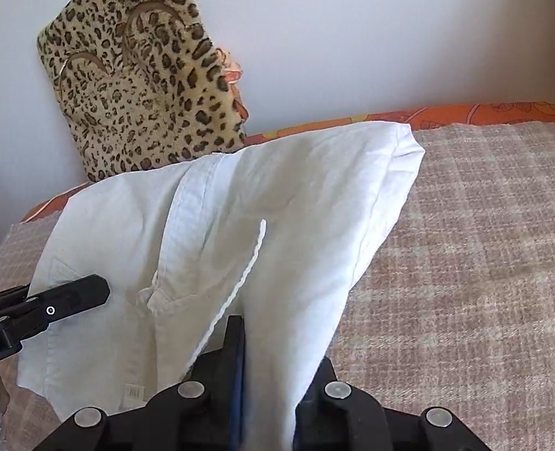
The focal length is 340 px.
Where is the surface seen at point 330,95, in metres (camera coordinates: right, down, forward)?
(0.086, -0.208, 0.500)

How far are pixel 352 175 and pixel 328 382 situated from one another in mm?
71

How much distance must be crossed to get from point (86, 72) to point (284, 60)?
0.353 meters

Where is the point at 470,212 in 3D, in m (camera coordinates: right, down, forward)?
(0.168, -0.013, 0.256)

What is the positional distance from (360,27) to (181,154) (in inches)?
13.18

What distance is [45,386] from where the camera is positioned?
0.489 feet

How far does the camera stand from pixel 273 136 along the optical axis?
47.5 cm

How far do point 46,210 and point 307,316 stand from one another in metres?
0.798

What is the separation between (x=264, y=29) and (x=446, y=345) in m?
0.472

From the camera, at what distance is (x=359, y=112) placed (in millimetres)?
508

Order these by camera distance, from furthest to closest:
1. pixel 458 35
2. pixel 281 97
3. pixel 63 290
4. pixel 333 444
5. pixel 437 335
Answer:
pixel 281 97 > pixel 458 35 > pixel 437 335 > pixel 63 290 > pixel 333 444

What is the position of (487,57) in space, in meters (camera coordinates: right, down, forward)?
(0.324, -0.257, 0.387)

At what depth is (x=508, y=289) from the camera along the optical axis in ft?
0.639

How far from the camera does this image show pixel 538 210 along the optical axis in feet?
0.744

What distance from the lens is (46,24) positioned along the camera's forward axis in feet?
1.484

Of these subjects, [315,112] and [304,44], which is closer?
[304,44]

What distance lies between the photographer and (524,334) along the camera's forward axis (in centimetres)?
16.8

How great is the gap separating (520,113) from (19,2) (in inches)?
35.69

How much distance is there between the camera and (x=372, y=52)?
43.8 centimetres

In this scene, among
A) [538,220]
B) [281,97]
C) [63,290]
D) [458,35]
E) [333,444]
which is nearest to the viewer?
[333,444]

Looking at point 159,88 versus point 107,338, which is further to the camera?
point 159,88

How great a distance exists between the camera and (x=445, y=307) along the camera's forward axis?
20.6cm

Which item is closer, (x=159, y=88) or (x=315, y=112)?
(x=159, y=88)
